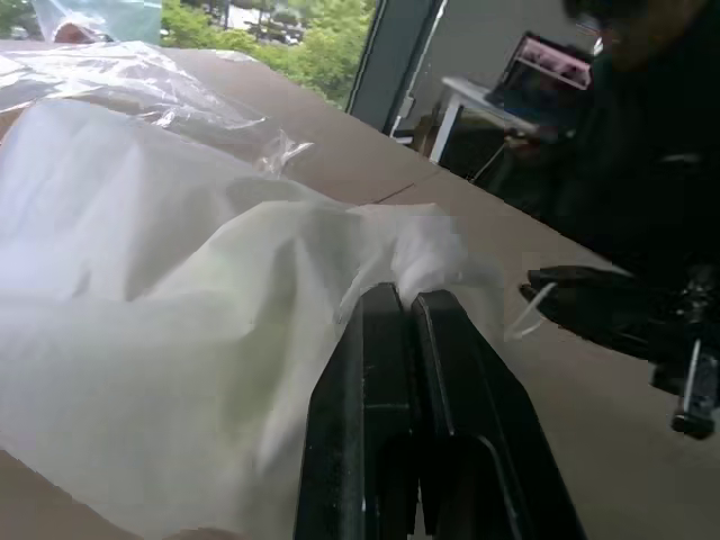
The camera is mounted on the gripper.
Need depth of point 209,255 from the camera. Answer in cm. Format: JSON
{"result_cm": 11.6}
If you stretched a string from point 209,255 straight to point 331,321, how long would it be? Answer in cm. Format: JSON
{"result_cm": 3.8}
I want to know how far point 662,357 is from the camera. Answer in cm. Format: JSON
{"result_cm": 19.4}
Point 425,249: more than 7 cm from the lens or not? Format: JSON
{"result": true}
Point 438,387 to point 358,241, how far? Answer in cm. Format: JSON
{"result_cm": 5.6}
